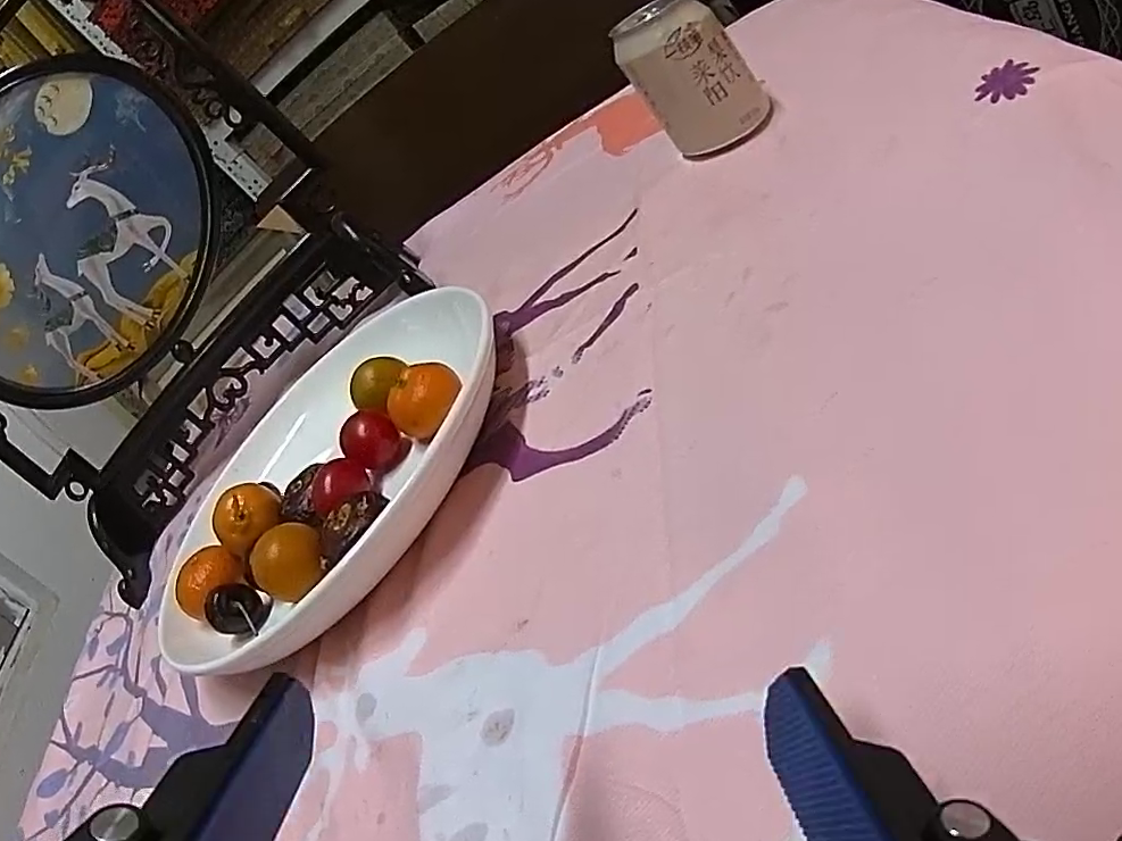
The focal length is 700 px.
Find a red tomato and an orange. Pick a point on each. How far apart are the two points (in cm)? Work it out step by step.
Red tomato: pixel (373, 444), depth ≈ 33.4 cm
Orange: pixel (424, 392), depth ≈ 31.9 cm
Offset in the image plane ≈ 3.6 cm
Depth offset = 33.4 − 31.9 = 1.5 cm
Straight-line distance = √(offset in the image plane² + depth offset²) = √(3.6² + 1.5²) = 3.9 cm
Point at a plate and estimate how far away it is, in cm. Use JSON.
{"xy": [442, 326], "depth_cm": 38.5}
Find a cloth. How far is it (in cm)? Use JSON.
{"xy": [986, 398], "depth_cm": 15.9}
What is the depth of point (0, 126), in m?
0.38
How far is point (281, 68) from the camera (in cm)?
102.7
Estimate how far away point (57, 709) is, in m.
1.14
